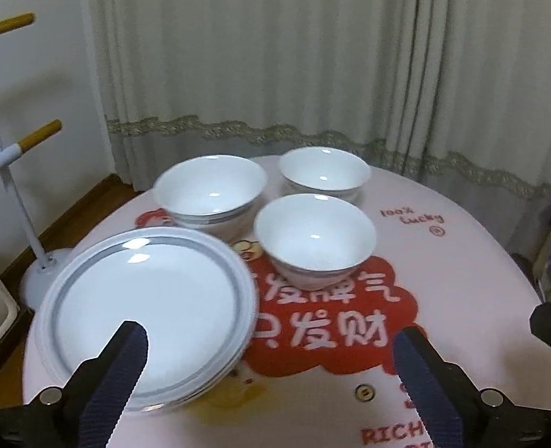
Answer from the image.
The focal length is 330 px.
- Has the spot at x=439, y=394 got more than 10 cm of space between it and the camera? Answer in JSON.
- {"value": false}
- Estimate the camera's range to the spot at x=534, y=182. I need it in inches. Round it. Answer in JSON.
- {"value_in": 42}
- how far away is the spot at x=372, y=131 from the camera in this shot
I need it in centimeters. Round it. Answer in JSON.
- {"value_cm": 121}
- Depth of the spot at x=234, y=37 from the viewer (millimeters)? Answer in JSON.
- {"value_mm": 1113}
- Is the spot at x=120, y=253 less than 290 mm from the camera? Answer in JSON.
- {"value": false}
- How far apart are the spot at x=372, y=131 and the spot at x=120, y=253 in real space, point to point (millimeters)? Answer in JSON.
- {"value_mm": 1085}
